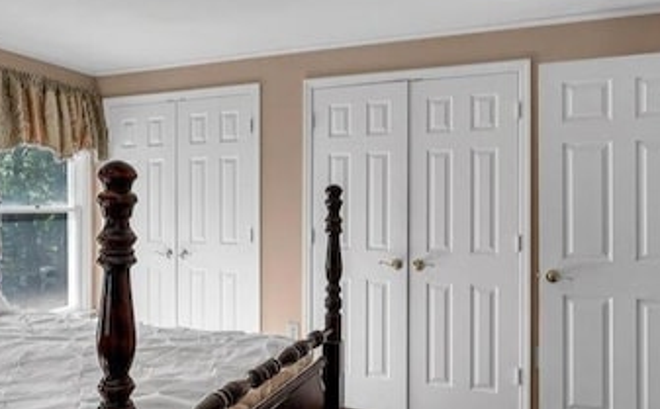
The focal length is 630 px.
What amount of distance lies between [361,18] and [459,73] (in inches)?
27.9

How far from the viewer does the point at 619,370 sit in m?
3.47

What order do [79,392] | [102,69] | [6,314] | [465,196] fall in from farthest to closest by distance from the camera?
[102,69] > [465,196] > [6,314] > [79,392]

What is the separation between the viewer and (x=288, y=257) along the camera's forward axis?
14.1 feet

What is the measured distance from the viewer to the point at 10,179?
13.3 feet

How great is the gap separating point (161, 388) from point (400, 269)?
217 cm

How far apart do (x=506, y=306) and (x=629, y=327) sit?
2.06ft

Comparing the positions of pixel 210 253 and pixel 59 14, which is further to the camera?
pixel 210 253

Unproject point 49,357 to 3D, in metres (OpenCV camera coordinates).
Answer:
(-1.13, 0.61, 2.44)

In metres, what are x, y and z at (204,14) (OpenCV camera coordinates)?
(-0.70, -1.05, 3.37)

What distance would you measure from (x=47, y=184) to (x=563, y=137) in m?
3.42

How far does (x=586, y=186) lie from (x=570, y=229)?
0.24 metres

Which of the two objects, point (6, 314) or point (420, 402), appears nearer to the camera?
point (6, 314)

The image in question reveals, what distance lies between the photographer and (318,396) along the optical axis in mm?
2859

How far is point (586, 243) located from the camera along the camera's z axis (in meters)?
3.50

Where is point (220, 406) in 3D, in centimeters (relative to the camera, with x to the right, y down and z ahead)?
(-32, 58, 182)

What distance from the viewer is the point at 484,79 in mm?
3819

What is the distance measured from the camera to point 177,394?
2.04 metres

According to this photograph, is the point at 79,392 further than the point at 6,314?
No

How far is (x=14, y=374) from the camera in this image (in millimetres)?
2186

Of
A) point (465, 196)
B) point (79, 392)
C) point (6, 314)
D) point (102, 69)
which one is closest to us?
point (79, 392)

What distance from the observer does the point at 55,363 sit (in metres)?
2.37

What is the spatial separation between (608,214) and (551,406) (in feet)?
3.49
